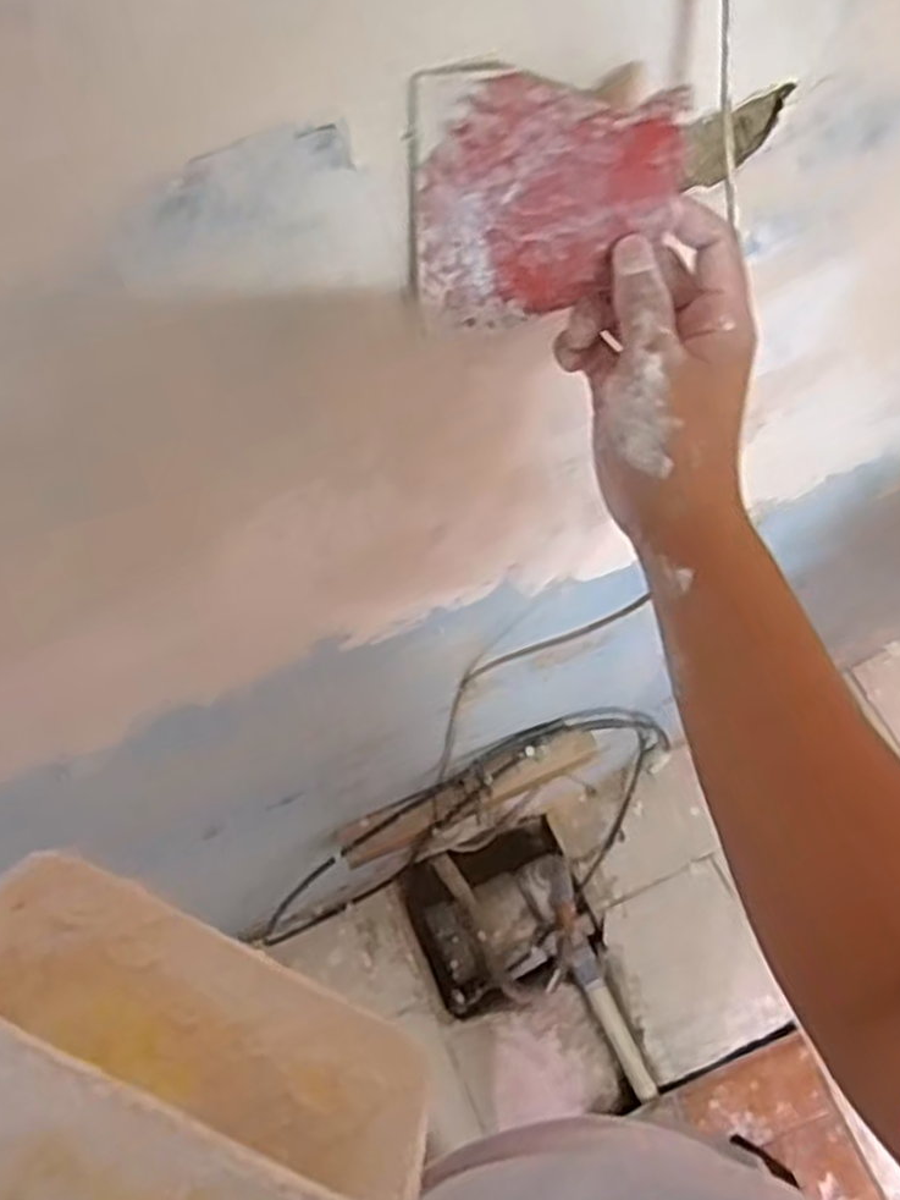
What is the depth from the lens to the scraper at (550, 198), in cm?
39.7
